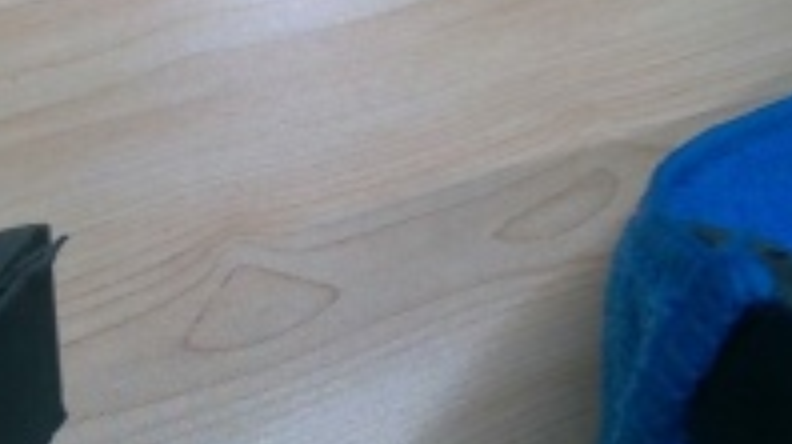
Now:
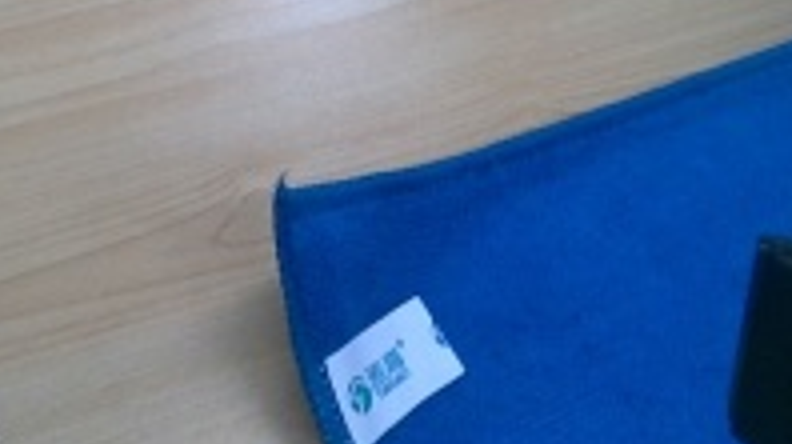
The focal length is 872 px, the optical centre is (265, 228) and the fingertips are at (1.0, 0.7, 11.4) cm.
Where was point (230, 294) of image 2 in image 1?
[208, 426]
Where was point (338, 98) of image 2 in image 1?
[349, 129]
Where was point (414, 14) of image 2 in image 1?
[443, 12]
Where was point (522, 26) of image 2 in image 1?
[578, 28]
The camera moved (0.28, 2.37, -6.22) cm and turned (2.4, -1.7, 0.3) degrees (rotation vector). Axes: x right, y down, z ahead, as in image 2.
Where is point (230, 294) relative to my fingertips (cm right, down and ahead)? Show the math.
Match in image 1: (208, 426)
Lens distortion: small
Corrected for the turn = (208, 426) rotated by (-2.4, 1.7, -0.3) degrees = (235, 465)
Disparity in y = 465 − 294 = 171 px
Pixels from centre = 465 − 228 = 237 px
Depth = (focal length × move down − pixels from centre × move ahead) ÷ disparity = (872 × 2.37 − 237 × (-6.22)) ÷ 171 = (2066.64 − (-1474.14)) ÷ 171 = 3540.78 ÷ 171 = 20.7 cm
Right of the camera = (x − centre x) × depth ÷ focal length = (230 − 265) × 20.7 ÷ 872 = -0.8 cm
Down from the camera = (y − centre y) × depth ÷ focal length = (294 − 228) × 20.7 ÷ 872 = 1.6 cm
From the fingertips = (right, down, depth) − fingertips = (-0.8, 1.6, 20.7) − (1.0, 0.7, 11.4) = (-1.8, 0.9, 9.3) cm
If I closed now, would that point be between the fingertips? no
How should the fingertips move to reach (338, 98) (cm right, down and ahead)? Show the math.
Match in image 1: (349, 129)
Lens distortion: small
Corrected for the turn = (349, 129) rotated by (-2.4, 1.7, -0.3) degrees = (374, 165)
Disparity in y = 165 − 98 = 67 px
Pixels from centre = 165 − 228 = -63 px
Depth = (focal length × move down − pixels from centre × move ahead) ÷ disparity = (872 × 2.37 − (-63) × (-6.22)) ÷ 67 = (2066.64 − 391.86) ÷ 67 = 1674.78 ÷ 67 = 25.0 cm
Right of the camera = (x − centre x) × depth ÷ focal length = (338 − 265) × 25.0 ÷ 872 = 2.1 cm
Down from the camera = (y − centre y) × depth ÷ focal length = (98 − 228) × 25.0 ÷ 872 = -3.7 cm
From the fingertips = (right, down, depth) − fingertips = (2.1, -3.7, 25.0) − (1.0, 0.7, 11.4) = (1.1, -4.4, 13.6) cm
If I closed now, would that point be between the fingertips? no
